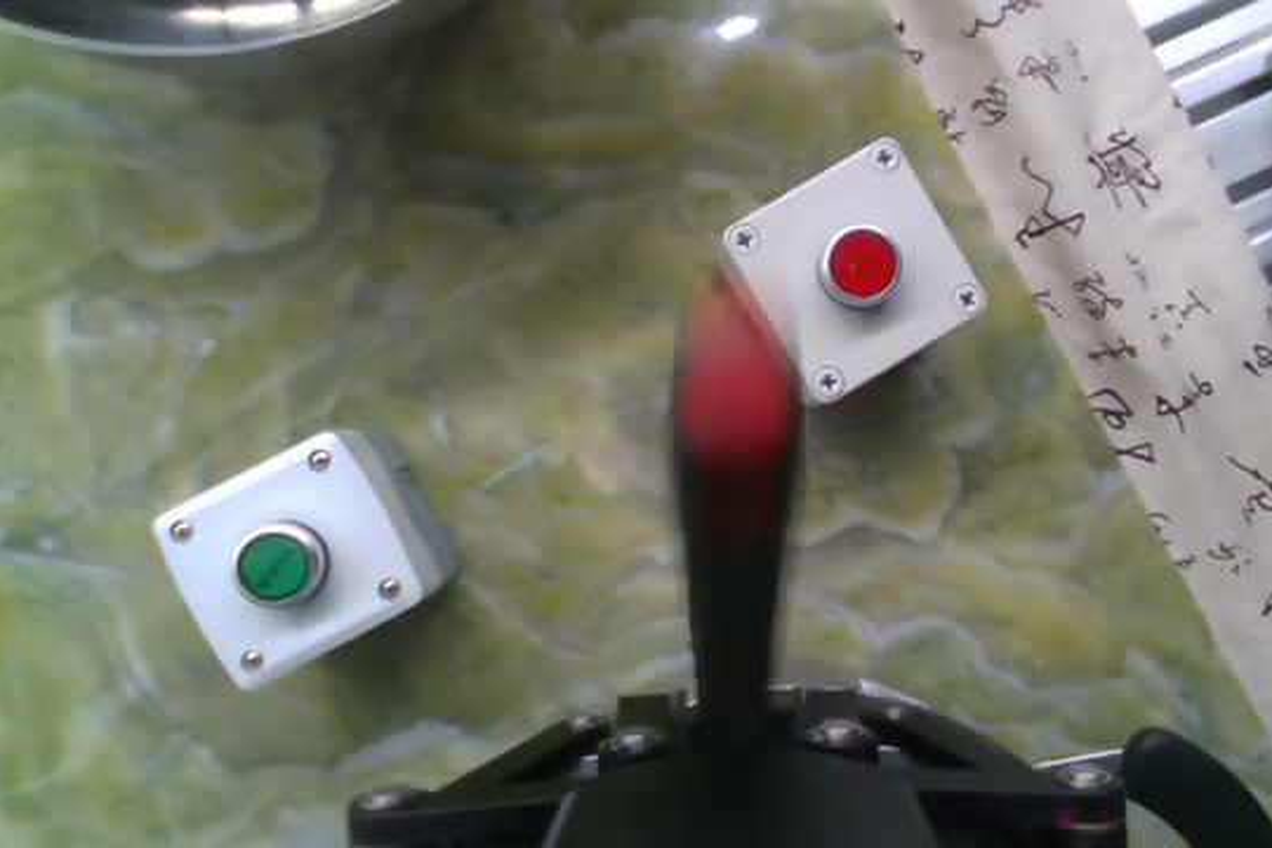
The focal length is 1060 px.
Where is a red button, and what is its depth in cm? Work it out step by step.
Pixel: (860, 269)
Endpoints: (862, 229), (862, 305)
Span in pixels = 305 - 229 = 76 px
True span ≈ 2.6 cm
Depth = focal length · true span / span in pixels = 1060 · 2.6 / 76 = 36.3 cm
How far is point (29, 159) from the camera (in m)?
0.438
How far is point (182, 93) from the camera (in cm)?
44.4
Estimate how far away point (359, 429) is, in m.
0.448
